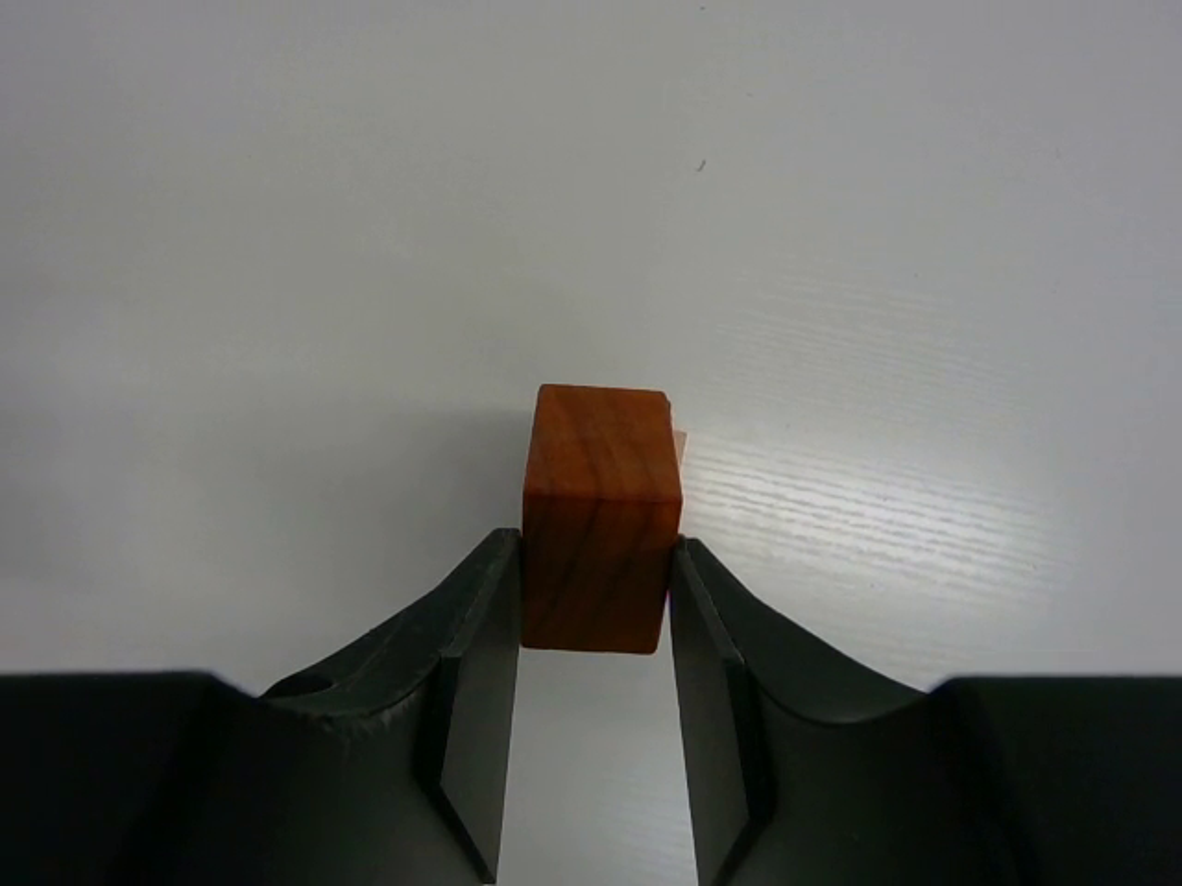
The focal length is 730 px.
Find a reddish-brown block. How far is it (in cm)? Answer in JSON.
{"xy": [601, 517], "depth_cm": 13.8}
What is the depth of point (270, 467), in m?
0.32
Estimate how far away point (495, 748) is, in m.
0.11
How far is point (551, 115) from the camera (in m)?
0.32
